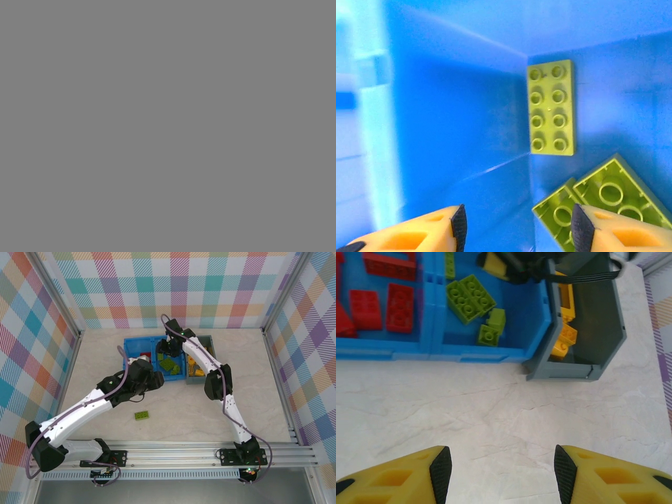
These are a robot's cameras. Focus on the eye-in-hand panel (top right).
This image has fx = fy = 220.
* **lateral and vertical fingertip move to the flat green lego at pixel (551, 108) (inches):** 0.9 right, 0.8 up
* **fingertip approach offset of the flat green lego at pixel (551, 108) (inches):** 3.0
